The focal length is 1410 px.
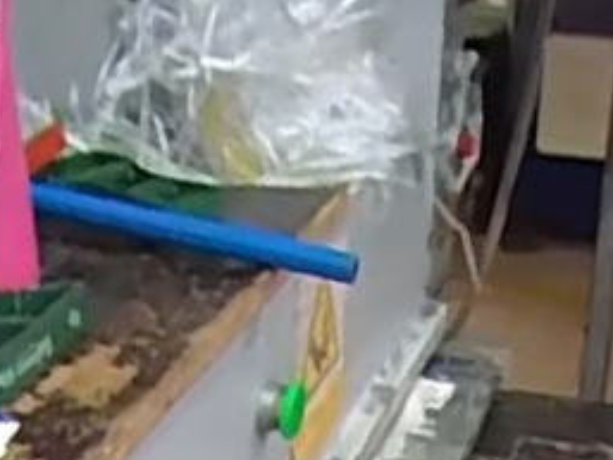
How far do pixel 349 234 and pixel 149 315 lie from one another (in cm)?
39.6

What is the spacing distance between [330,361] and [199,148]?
0.308 m

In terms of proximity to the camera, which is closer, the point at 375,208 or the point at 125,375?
the point at 125,375

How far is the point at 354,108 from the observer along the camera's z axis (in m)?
1.248

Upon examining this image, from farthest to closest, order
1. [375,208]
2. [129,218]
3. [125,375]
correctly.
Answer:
[375,208] > [129,218] > [125,375]

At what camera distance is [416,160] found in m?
1.249

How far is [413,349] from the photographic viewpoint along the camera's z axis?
4.670ft

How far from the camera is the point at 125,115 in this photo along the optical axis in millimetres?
1358

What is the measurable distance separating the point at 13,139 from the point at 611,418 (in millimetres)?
716

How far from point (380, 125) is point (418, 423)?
0.915 ft

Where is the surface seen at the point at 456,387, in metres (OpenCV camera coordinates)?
(0.144, 0.151, 1.354)

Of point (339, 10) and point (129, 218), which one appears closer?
point (129, 218)

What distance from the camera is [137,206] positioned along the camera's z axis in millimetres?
961

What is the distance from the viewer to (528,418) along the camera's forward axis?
4.282ft

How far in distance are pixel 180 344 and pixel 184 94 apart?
50.4 centimetres

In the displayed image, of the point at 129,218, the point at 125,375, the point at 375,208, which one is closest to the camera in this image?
the point at 125,375

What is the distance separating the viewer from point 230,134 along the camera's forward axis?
1284mm

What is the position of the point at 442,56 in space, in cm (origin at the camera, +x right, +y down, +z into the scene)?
(13.0, -16.6, 137.9)

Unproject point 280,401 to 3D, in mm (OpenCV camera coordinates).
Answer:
(-18, 119, 968)

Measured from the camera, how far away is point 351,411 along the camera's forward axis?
1.222 meters

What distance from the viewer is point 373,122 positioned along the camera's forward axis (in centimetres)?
123.4

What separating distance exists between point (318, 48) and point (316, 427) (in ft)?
1.223
